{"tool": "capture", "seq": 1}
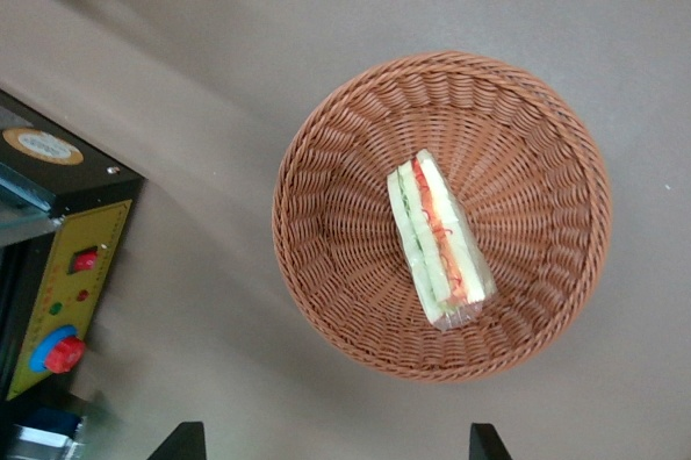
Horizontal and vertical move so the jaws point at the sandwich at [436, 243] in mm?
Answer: Shift it 62 mm right and 52 mm up.
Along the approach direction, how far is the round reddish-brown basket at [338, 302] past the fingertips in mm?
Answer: Estimated 299 mm.
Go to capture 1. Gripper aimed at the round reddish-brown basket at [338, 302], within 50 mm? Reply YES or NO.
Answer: YES
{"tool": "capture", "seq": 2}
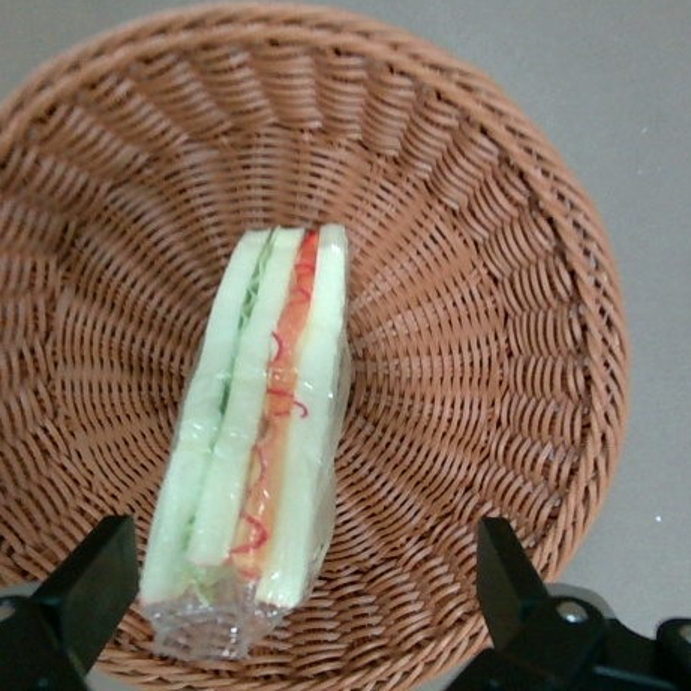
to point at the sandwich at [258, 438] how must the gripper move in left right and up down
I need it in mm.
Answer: Just 19 mm left and 16 mm up.
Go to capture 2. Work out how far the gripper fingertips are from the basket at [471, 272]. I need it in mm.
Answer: roughly 148 mm
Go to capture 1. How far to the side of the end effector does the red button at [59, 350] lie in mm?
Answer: Close to 321 mm left.
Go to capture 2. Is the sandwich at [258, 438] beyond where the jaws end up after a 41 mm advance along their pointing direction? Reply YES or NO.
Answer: NO
